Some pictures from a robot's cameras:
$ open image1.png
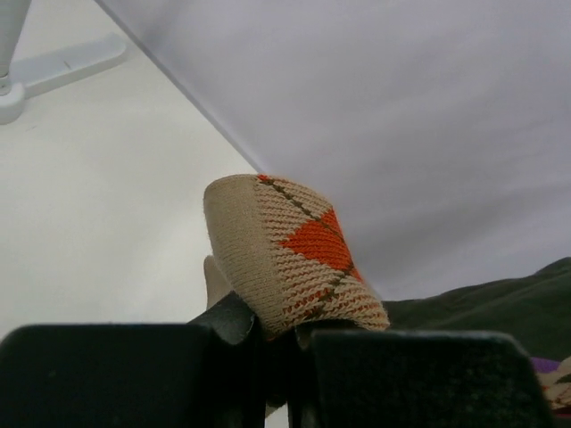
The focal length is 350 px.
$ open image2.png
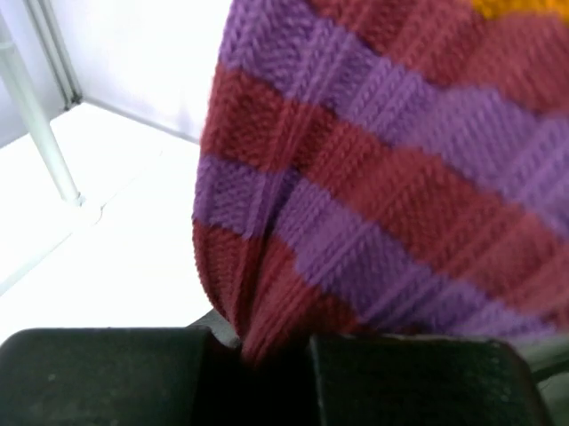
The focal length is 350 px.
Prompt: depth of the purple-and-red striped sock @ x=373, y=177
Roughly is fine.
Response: 6 cm

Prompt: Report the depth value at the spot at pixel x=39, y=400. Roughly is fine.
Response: 3 cm

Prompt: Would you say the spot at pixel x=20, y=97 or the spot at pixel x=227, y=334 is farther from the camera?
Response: The spot at pixel x=20, y=97

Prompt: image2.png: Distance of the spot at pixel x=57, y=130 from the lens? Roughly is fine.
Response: 63 cm

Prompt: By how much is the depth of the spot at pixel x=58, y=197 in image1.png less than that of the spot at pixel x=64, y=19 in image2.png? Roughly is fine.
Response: 29 cm

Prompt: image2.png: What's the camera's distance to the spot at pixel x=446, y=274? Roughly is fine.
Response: 6 cm

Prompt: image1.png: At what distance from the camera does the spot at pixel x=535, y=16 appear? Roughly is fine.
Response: 37 cm

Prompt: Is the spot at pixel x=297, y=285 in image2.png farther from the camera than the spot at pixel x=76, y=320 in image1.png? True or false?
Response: False

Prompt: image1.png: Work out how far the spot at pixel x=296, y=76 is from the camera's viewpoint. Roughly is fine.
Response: 49 cm

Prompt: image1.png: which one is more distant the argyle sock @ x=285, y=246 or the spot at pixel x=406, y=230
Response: The spot at pixel x=406, y=230

